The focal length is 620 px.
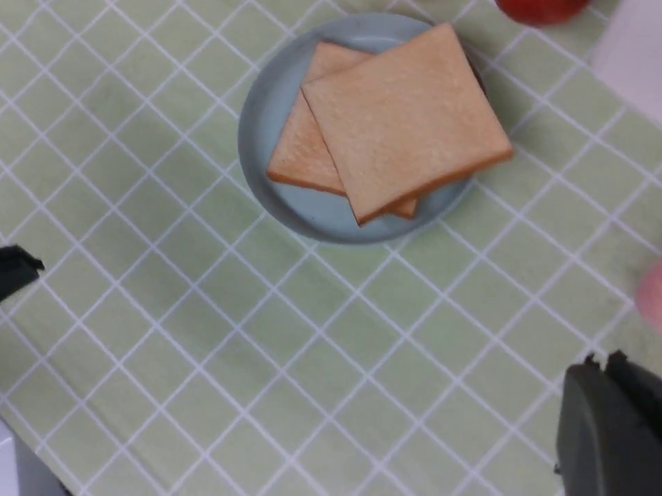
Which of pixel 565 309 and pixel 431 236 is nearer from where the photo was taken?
pixel 565 309

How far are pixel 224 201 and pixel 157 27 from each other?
17.1 cm

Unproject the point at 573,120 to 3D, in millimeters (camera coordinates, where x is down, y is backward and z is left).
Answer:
(-93, -449, -176)

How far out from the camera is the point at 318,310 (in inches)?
17.93

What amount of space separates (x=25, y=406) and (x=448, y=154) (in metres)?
0.367

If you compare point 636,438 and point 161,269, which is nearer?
point 636,438

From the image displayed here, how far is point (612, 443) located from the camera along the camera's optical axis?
84 mm

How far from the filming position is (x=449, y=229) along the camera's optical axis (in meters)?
0.450

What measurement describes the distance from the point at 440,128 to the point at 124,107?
0.878 ft

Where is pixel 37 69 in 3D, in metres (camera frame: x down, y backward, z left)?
(-0.154, -0.556, 0.252)

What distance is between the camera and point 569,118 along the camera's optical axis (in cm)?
45.0

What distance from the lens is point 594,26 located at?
462 millimetres

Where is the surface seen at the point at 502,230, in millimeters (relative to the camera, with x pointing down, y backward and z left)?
(-13, -441, -122)

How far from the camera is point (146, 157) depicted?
51.3 centimetres

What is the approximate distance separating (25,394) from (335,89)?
12.93 inches

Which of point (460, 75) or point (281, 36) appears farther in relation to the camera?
point (281, 36)

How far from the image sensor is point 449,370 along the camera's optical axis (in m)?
0.427

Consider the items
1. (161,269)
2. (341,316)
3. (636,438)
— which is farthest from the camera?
(161,269)

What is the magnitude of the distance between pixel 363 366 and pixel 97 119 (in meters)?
0.302

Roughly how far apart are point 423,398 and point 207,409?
0.511 ft

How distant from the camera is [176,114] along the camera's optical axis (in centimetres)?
51.7

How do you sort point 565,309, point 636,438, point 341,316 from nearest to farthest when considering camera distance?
point 636,438, point 565,309, point 341,316

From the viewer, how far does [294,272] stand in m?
0.466
